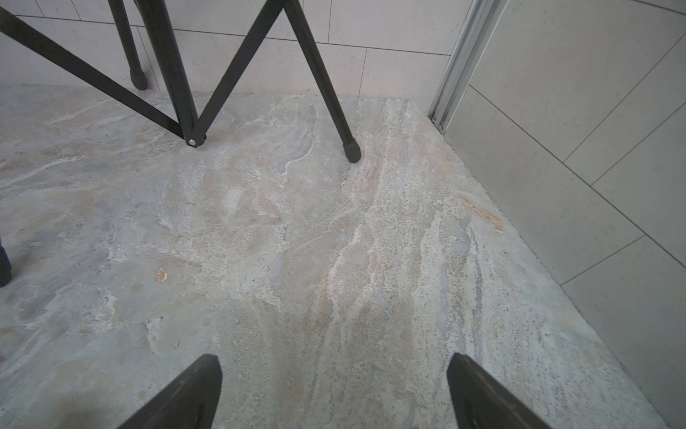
Between the spot at (x=142, y=374) and the spot at (x=595, y=166), the greater distance from the camera belongs to the spot at (x=595, y=166).
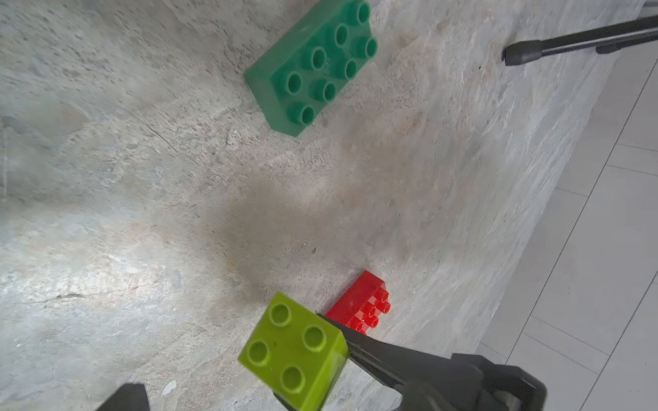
Between the spot at (x=96, y=193) and the spot at (x=322, y=179), the greater distance from the camera belongs to the spot at (x=322, y=179).
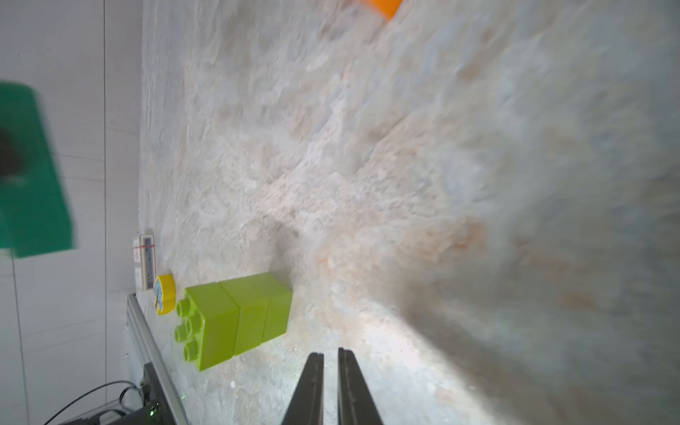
Between the spot at (x=85, y=32) and the spot at (x=481, y=215), the greater distance from the camera belongs to the spot at (x=85, y=32).
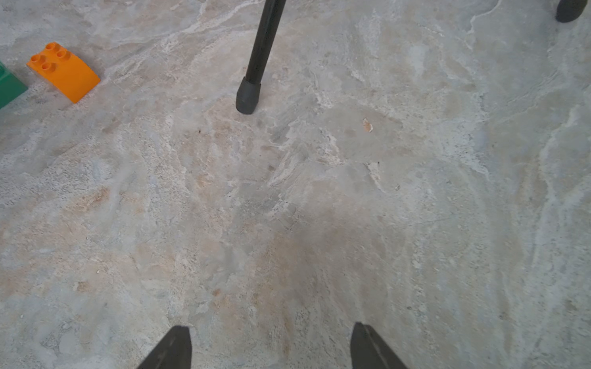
Between the spot at (x=560, y=316) and the spot at (x=44, y=97), the greater distance from the camera belongs to the spot at (x=44, y=97).
